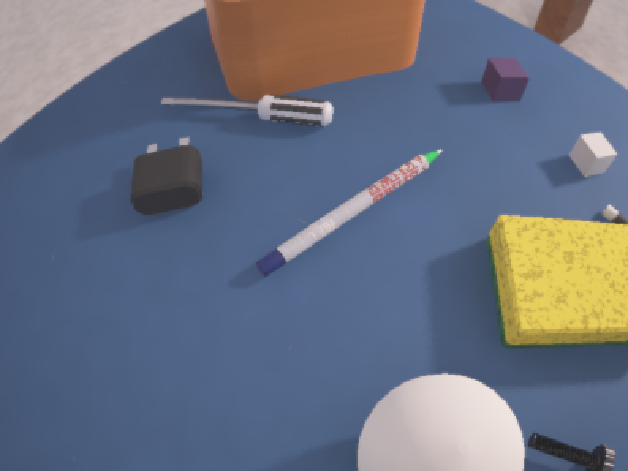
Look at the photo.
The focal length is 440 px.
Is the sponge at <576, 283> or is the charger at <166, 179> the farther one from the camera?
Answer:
The charger.
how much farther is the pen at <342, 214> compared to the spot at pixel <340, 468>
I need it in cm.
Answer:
Approximately 6.4 centimetres.
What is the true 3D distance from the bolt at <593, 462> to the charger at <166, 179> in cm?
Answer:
Approximately 27.2 centimetres.
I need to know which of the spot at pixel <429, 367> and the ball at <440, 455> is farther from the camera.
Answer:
The spot at pixel <429, 367>.
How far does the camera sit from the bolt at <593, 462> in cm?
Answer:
Approximately 16.2 centimetres.
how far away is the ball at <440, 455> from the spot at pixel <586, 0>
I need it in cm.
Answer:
Approximately 214.8 centimetres.
